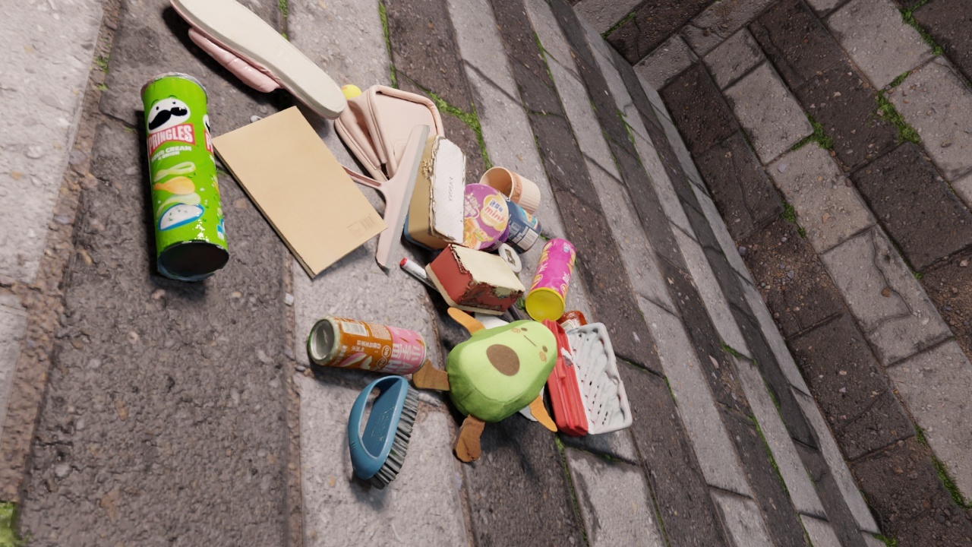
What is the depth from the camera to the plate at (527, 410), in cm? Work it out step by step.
Opposite edges: (488, 316), (537, 420)
True size across the line of sight ≈ 18.1 cm
Size in the image = √((537 − 488)² + (420 − 316)²) = 115 px
Focal length ≈ 700 px
Depth = focal length × true size / size in the image = 700 × 18.1 / 115 = 110.2 cm
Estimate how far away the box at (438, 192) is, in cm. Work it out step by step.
Opposite edges: (453, 143), (429, 249)
True size across the line of sight ≈ 17.0 cm
Size in the image = √((453 − 429)² + (249 − 143)²) = 109 px
Depth = focal length × true size / size in the image = 700 × 17.0 / 109 = 109.2 cm
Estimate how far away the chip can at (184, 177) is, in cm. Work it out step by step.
Opposite edges: (175, 72), (195, 280)
True size across the line of sight ≈ 22.7 cm
Size in the image = √((195 − 175)² + (280 − 72)²) = 209 px
Depth = focal length × true size / size in the image = 700 × 22.7 / 209 = 76.0 cm
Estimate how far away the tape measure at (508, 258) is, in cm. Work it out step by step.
Opposite edges: (499, 244), (521, 269)
True size across the line of sight ≈ 6.1 cm
Size in the image = √((521 − 499)² + (269 − 244)²) = 33 px
Depth = focal length × true size / size in the image = 700 × 6.1 / 33 = 129.4 cm
